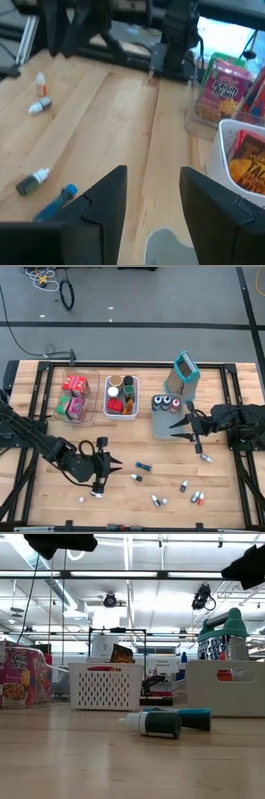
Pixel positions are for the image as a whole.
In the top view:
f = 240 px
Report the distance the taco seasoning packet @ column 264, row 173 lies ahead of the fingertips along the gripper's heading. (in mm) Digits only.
173
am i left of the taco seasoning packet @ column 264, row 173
yes
